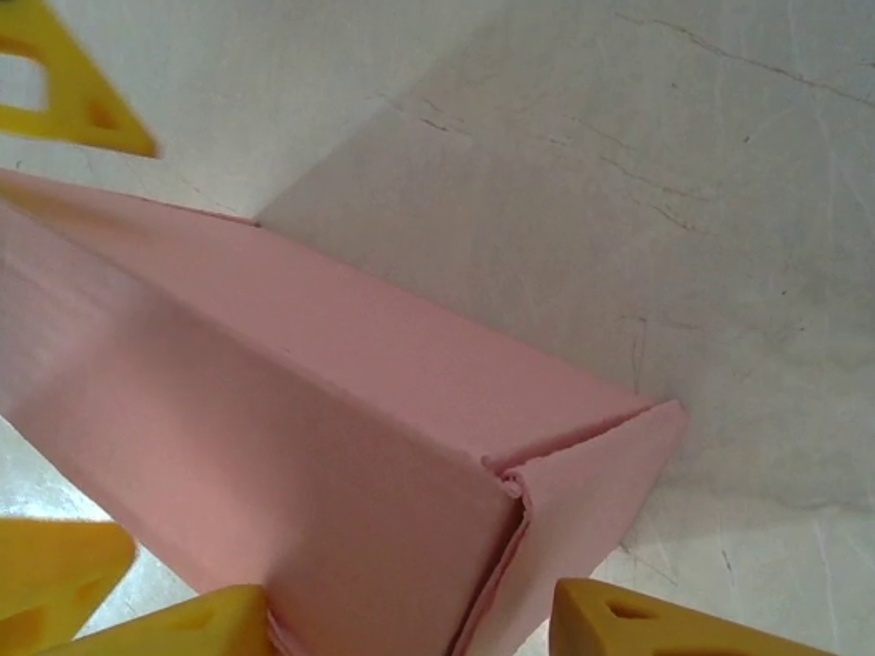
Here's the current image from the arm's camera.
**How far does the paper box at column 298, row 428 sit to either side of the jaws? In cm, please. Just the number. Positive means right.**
-1.5

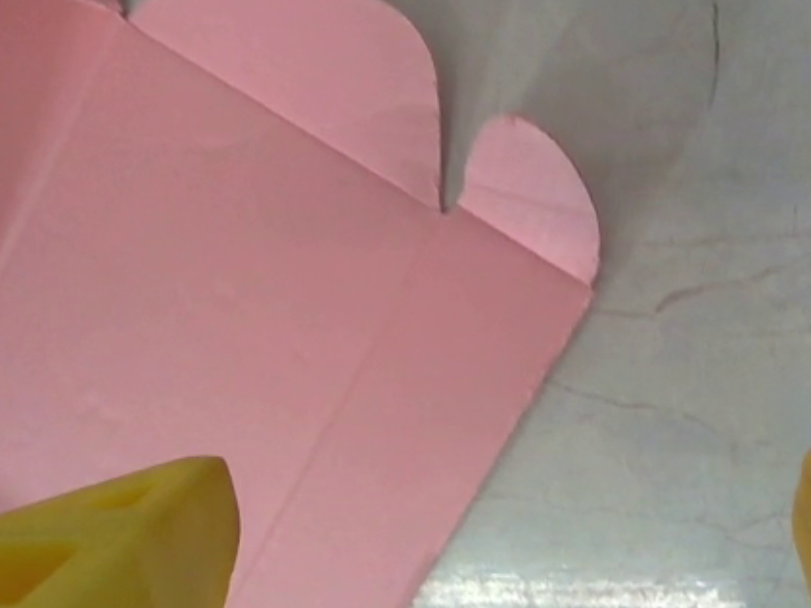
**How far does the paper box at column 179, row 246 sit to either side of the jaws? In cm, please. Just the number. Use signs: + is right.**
-8.5

